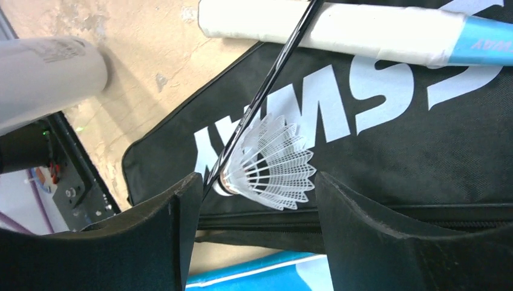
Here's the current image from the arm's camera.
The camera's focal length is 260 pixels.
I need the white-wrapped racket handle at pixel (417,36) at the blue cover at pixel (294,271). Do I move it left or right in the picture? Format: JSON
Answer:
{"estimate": "left"}
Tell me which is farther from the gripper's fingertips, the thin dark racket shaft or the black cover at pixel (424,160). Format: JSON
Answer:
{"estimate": "black cover"}
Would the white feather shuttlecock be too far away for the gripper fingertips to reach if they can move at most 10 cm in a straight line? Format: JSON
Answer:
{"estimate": false}
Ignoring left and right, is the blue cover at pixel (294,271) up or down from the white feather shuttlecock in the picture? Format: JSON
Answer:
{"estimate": "down"}
